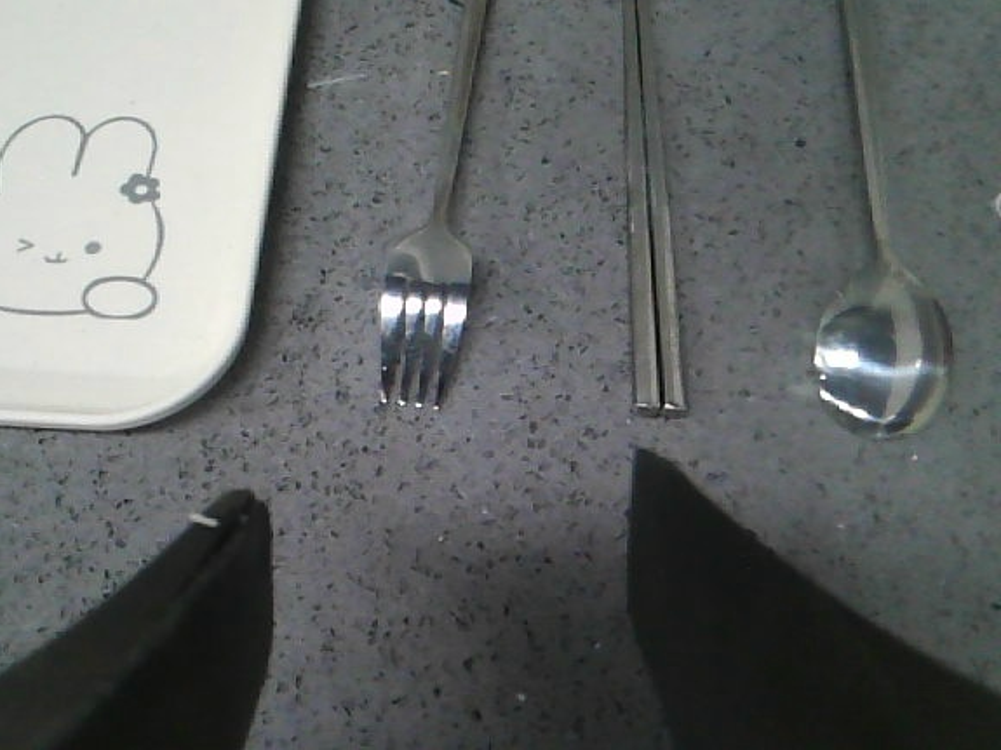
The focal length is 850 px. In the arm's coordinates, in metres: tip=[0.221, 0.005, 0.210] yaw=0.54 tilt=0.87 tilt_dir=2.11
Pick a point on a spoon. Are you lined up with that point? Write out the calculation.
Spoon: pixel (883, 340)
Spot straight below the gripper: (464, 654)
Offset right in the image ≈ 0.120 m
Offset up in the image ≈ 0.082 m
Image right, in the arm's axes = (cos(yaw), sin(yaw)) = (cos(0.54), sin(0.54)) = (0.858, 0.514)
Image up, in the arm's axes = (-sin(yaw), cos(yaw)) = (-0.514, 0.858)
Move = offset right * image right + offset up * image up = 0.120 * (0.858, 0.514) + 0.082 * (-0.514, 0.858) = (0.061, 0.132) m
Goal = tip + move = (0.221, 0.005) + (0.061, 0.132) = (0.282, 0.137) m
Distance to move = sqrt(0.061^2 + 0.132^2) = 0.145 m
Lined up (within 0.02 m)? 0.145 >= 0.02, so no
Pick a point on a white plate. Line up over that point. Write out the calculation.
White plate: pixel (89, 58)
Spot straight below the gripper: (464, 654)
Offset right in the image ≈ -0.119 m
Offset up in the image ≈ 0.185 m
Image right, in the arm's axes = (cos(yaw), sin(yaw)) = (cos(0.54), sin(0.54)) = (0.858, 0.514)
Image up, in the arm's axes = (-sin(yaw), cos(yaw)) = (-0.514, 0.858)
Move = offset right * image right + offset up * image up = -0.119 * (0.858, 0.514) + 0.185 * (-0.514, 0.858) = (-0.197, 0.098) m
Goal = tip + move = (0.221, 0.005) + (-0.197, 0.098) = (0.024, 0.103) m
Distance to move = sqrt((-0.197)^2 + 0.098^2) = 0.220 m
Lined up to begin with (within 0.02 m)? 0.220 >= 0.02, so no
